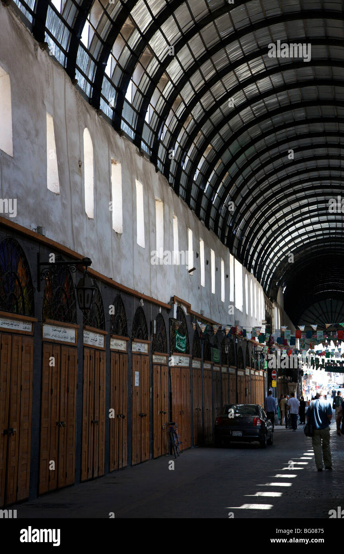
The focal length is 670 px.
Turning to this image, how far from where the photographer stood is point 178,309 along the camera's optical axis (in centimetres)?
2417

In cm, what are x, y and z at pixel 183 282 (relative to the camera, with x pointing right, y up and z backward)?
(43, -20, -2520)

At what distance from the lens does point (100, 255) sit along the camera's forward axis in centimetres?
1602

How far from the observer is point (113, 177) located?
18.1m

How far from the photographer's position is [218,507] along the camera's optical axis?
10.4m

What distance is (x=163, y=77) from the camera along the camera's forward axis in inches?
885

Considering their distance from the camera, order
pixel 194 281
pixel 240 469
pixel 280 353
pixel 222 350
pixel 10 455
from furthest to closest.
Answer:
1. pixel 280 353
2. pixel 222 350
3. pixel 194 281
4. pixel 240 469
5. pixel 10 455

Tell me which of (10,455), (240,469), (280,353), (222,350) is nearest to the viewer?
(10,455)

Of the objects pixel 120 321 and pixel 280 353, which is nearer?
pixel 120 321

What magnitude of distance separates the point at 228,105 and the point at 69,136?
1557 cm

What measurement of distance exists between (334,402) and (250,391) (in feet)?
65.6

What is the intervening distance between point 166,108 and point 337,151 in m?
18.9

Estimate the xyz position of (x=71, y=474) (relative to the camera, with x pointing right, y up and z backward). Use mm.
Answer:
(-2023, -3954, -13438)

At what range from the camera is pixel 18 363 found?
443 inches

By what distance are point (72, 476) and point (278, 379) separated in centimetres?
4914

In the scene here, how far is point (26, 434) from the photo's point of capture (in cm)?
1145

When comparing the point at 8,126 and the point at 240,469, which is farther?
the point at 240,469

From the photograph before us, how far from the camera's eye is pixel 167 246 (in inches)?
904

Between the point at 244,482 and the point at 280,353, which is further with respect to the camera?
the point at 280,353

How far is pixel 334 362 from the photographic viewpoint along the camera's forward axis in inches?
2447

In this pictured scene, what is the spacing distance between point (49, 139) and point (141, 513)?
7469 mm

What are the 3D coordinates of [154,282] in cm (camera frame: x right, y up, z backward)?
(-55, -18, -2112)

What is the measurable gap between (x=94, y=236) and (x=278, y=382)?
47.1 meters
